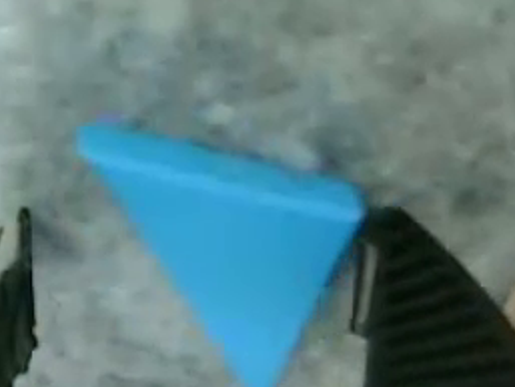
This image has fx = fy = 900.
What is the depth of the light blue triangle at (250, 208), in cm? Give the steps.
Physical span ≈ 2.2 cm
Edge pixels: (165, 269), (301, 173)
Span in the image = √((301 - 165)² + (269 - 173)²) = 166 px
Depth = focal length × physical span / span in the image = 900 × 2.2 / 166 = 11.9 cm
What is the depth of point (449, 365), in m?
0.093
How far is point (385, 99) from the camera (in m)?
0.108
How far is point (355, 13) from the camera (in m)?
0.102
